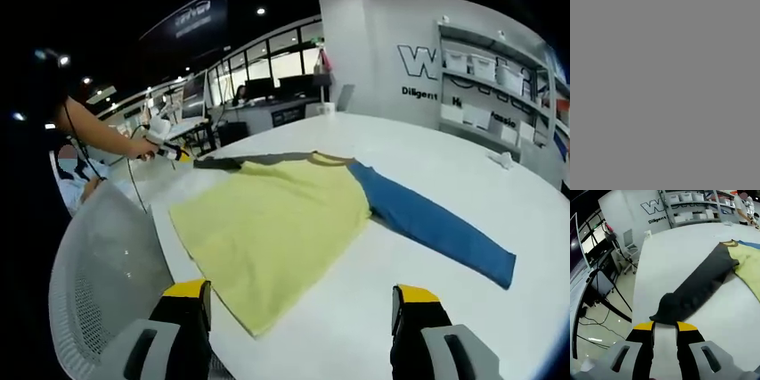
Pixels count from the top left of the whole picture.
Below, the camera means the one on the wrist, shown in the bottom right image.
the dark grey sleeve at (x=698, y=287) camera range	7.7 inches
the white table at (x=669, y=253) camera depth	14.6 inches
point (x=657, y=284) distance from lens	9.9 inches
